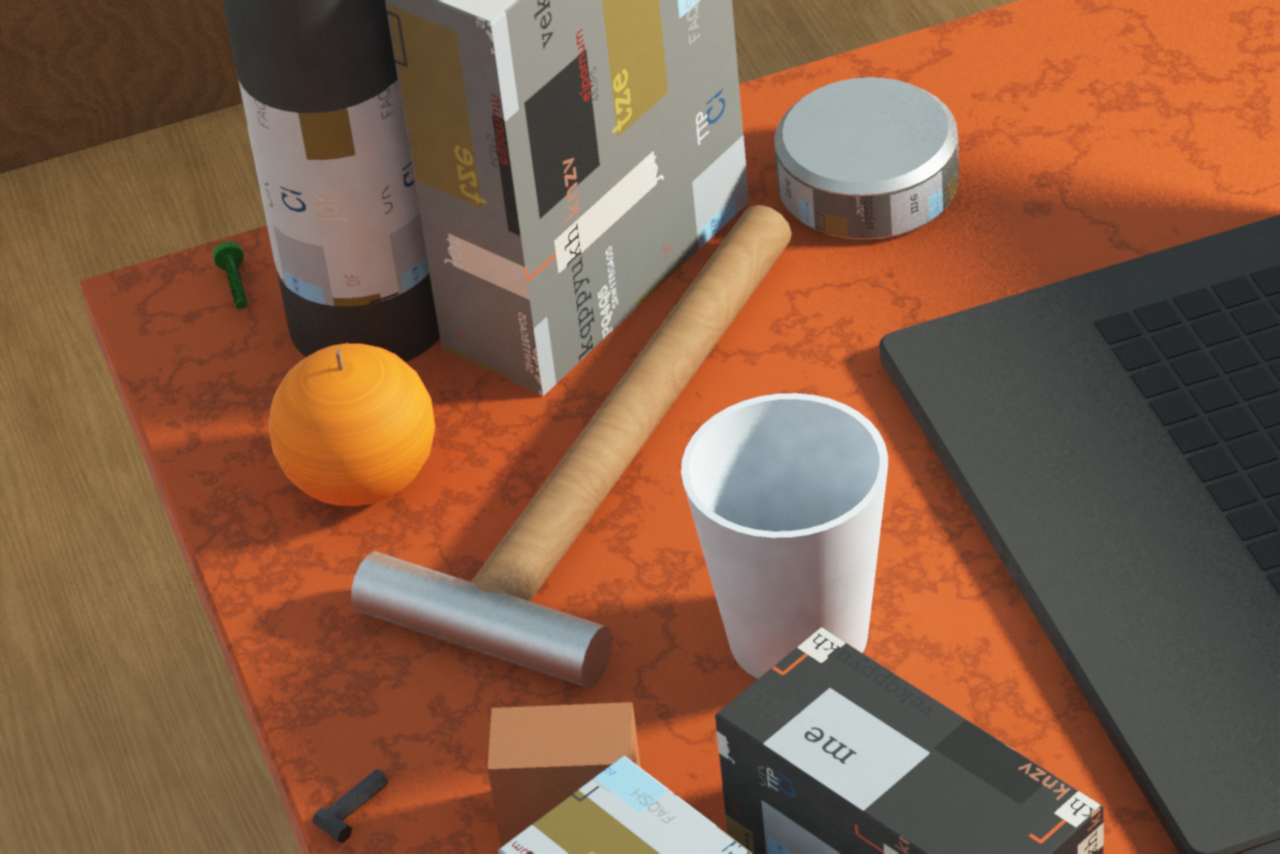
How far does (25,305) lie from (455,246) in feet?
5.259

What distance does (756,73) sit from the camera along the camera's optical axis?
131.04 inches

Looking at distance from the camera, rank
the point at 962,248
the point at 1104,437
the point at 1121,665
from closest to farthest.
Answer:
the point at 1121,665 → the point at 1104,437 → the point at 962,248

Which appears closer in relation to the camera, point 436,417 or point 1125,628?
point 1125,628

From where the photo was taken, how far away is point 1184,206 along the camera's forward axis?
5.670 ft

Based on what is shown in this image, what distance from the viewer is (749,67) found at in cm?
333.6

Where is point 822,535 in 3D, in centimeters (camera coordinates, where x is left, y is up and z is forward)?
(-7.1, -4.2, 145.7)

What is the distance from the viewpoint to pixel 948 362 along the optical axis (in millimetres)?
1647

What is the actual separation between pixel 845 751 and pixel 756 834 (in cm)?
6.9

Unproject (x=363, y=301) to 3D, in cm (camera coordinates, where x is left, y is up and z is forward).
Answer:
(12.3, 5.6, 166.4)

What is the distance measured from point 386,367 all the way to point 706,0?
22.1cm

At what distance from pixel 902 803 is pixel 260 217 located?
6.361 ft

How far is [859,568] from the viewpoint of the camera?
4.887 ft

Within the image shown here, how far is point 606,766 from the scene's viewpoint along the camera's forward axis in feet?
4.745

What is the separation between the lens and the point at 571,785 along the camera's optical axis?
1.454 m

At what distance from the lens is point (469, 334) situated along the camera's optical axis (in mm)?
1677

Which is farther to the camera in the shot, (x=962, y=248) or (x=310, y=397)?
(x=962, y=248)

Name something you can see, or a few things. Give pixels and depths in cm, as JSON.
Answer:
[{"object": "can", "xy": [867, 158], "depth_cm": 171.8}, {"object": "hex key", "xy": [348, 806], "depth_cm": 149.6}]
